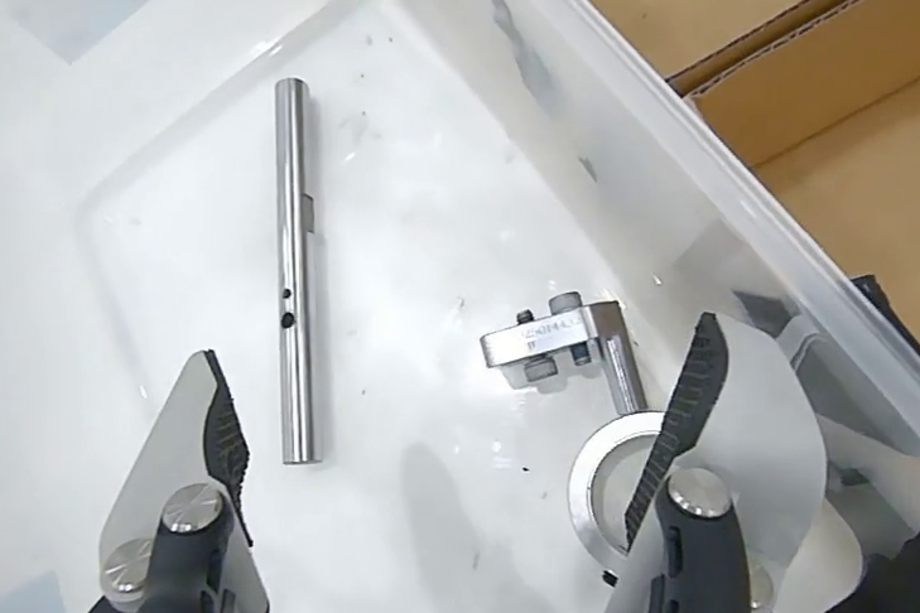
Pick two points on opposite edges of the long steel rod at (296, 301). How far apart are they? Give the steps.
Physical span: about 15.2 cm
Edges: (291, 78), (301, 464)
Span in the image = sqrt((301 - 291)^2 + (464 - 78)^2) = 386 px
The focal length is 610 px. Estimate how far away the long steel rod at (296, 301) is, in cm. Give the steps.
Depth = focal length * physical span / span in the image = 610 * 15.2 / 386 = 24.0 cm
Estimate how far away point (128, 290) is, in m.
0.260
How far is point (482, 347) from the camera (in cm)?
20.3
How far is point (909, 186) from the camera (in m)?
0.176
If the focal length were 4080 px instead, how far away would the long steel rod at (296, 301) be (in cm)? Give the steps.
Depth = focal length * physical span / span in the image = 4080 * 15.2 / 386 = 160.7 cm
